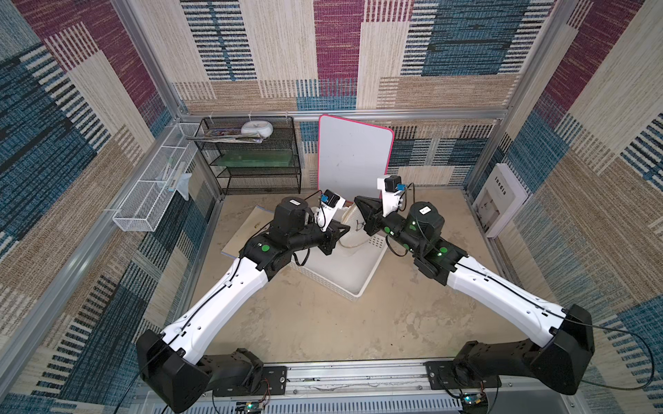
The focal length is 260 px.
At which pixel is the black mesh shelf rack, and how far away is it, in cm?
(246, 157), 100.9 cm
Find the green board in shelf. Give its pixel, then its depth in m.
(229, 158), 1.005 m
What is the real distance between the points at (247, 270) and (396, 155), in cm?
86.1
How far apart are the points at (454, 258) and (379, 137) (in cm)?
48.9
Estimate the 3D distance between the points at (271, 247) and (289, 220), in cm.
6.4
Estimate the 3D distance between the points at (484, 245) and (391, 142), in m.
0.572
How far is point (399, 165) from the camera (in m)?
1.180
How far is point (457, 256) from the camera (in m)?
0.545
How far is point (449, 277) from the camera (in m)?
0.529
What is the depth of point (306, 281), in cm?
94.2
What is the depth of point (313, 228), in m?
0.615
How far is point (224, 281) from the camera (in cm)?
46.7
